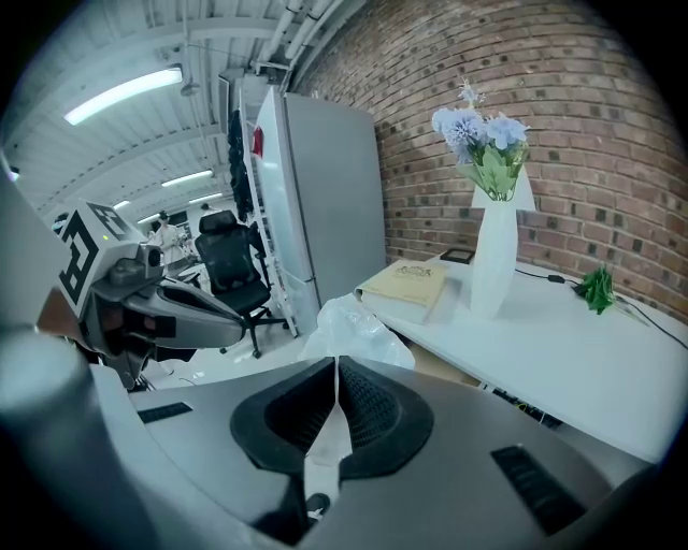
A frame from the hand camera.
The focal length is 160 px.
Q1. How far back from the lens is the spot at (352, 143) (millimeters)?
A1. 670 millimeters

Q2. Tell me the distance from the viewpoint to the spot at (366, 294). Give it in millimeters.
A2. 356 millimeters

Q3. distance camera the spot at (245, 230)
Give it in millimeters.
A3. 1365 millimeters

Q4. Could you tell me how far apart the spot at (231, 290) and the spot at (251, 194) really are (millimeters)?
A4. 900 millimeters

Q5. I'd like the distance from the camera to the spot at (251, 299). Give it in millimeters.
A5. 1177 millimeters

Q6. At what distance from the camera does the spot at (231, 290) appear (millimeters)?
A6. 1350 millimeters

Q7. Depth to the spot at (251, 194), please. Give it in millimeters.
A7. 946 millimeters

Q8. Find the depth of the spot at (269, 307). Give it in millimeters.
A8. 1794 millimeters

